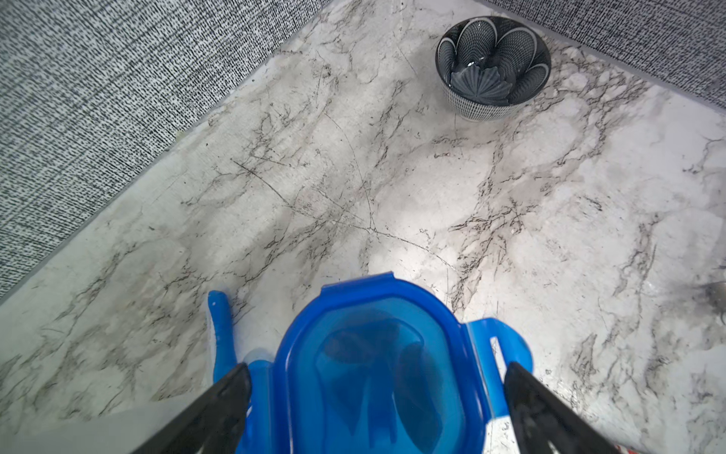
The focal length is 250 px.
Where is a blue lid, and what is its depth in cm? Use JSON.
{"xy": [387, 405], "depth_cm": 10.5}
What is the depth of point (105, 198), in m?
0.32
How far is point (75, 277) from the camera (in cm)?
27.3
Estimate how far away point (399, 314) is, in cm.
11.2
